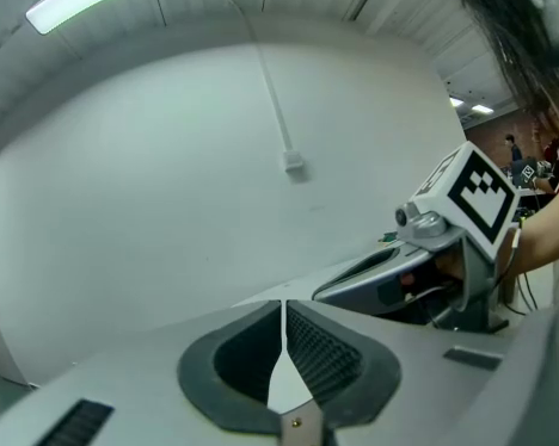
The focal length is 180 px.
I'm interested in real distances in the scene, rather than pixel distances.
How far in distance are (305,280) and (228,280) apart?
0.37m

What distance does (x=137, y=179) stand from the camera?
2.489 ft

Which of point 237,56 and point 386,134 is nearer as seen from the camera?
point 237,56

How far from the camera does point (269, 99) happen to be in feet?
2.82

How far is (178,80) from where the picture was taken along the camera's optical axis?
2.526 ft

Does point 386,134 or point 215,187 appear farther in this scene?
point 386,134

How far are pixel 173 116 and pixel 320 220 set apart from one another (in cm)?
95.7

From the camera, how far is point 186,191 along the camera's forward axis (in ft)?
2.64

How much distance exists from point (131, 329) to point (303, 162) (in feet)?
4.30

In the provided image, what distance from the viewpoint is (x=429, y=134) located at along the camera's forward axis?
1076mm

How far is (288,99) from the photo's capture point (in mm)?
878

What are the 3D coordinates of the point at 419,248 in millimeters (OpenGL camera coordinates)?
(120, -24, -132)

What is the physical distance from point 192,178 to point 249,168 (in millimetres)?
279

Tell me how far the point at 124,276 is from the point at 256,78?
1.30 meters

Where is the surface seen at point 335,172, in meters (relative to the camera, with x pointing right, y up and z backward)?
(0.302, 0.273, -0.928)

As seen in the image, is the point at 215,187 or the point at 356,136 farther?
the point at 356,136

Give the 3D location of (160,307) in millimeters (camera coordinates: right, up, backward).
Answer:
(-600, -439, -788)

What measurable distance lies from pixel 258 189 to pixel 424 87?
1.76m

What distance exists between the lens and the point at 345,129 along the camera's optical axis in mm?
939

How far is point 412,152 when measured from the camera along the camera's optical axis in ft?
3.40

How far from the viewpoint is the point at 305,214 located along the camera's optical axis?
35.53 inches
